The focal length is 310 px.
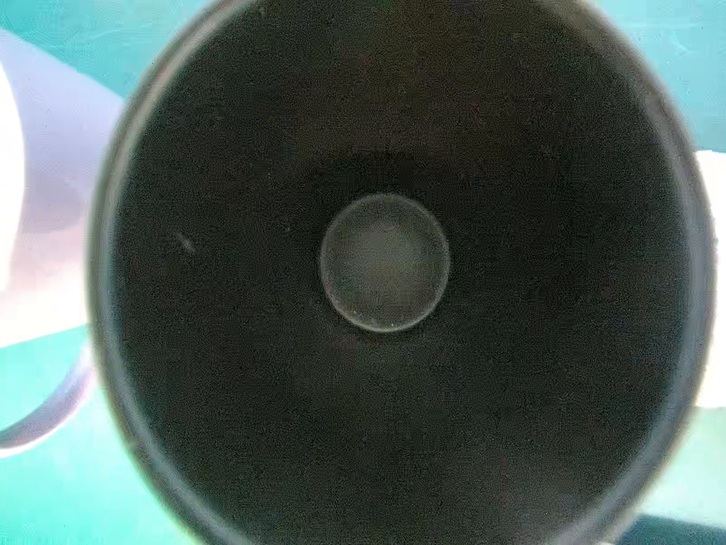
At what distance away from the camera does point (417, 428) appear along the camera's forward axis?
0.077 m

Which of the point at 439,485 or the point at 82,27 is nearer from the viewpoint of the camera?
the point at 439,485

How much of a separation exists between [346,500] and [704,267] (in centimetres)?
7.1

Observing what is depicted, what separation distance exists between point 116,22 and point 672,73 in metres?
0.285

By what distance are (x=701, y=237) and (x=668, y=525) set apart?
0.615 feet

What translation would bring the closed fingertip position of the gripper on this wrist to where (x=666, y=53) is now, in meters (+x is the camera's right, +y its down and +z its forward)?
(0.144, -0.142, 0.038)

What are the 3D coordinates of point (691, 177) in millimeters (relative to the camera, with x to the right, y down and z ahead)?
(48, -13, 43)

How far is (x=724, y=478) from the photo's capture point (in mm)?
147

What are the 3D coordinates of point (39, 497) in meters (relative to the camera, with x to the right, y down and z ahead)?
(-0.180, 0.116, 0.185)

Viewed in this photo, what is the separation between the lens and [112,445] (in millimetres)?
177

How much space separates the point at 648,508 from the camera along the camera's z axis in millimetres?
150

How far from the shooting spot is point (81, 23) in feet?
0.534

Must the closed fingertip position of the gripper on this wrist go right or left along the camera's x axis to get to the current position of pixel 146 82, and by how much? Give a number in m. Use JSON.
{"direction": "left", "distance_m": 0.035}

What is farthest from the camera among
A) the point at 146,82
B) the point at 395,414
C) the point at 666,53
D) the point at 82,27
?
the point at 82,27

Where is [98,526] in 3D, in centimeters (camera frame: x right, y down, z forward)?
(-14.5, 13.0, 18.2)

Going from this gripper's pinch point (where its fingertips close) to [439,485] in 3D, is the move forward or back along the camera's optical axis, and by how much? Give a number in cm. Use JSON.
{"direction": "back", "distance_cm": 3.7}

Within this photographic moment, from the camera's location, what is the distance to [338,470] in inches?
2.77

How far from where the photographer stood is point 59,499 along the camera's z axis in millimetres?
183

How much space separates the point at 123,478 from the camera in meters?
0.179

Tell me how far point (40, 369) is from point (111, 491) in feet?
0.242

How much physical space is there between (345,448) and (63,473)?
0.665ft

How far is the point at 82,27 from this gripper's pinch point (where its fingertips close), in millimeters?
239

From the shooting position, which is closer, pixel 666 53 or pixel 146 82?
pixel 146 82

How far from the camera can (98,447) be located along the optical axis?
178mm

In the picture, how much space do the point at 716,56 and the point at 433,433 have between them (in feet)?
0.686

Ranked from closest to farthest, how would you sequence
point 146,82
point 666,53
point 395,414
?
point 146,82 → point 395,414 → point 666,53

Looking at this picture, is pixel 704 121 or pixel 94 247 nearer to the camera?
pixel 94 247
